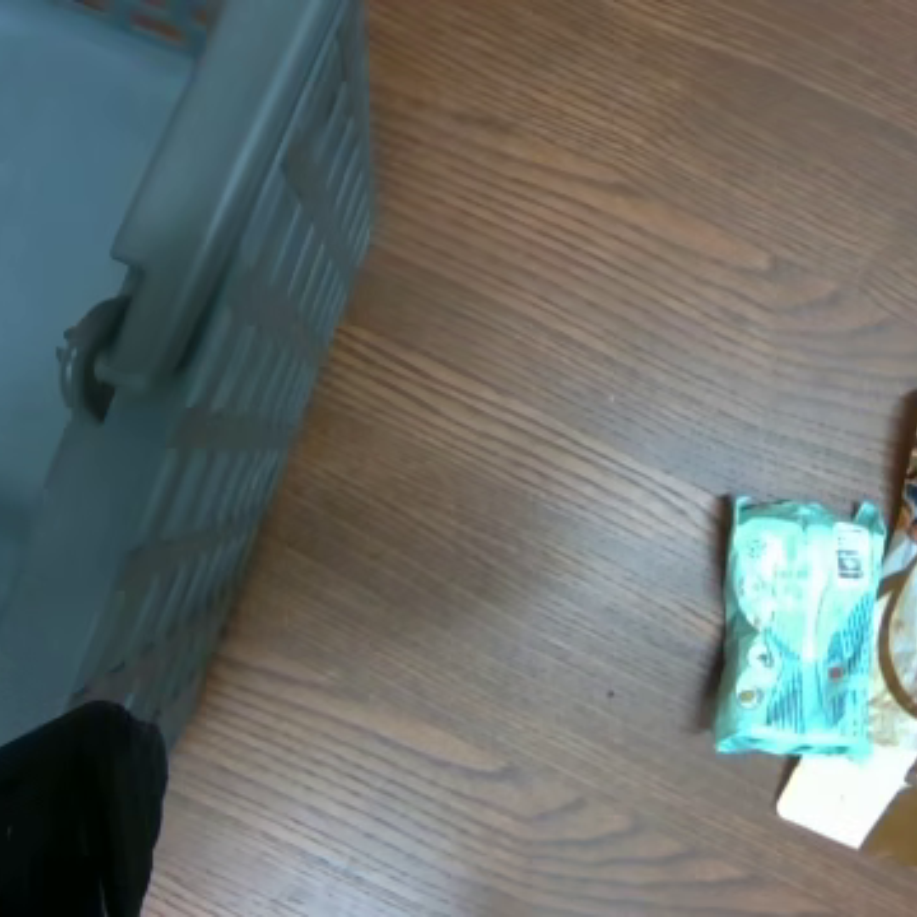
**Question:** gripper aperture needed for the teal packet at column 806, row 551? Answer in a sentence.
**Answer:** Measured across, the teal packet at column 806, row 551 comes to 0.070 m.

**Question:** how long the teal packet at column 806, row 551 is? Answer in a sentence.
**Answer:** Tip to tip, the teal packet at column 806, row 551 measures about 0.115 m.

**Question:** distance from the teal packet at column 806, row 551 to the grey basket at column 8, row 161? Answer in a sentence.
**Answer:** Going straight from the teal packet at column 806, row 551 to the grey basket at column 8, row 161 covers 0.414 m.

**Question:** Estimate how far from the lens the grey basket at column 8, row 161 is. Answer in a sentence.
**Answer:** From where the picture was taken, the grey basket at column 8, row 161 is about 0.381 m away.

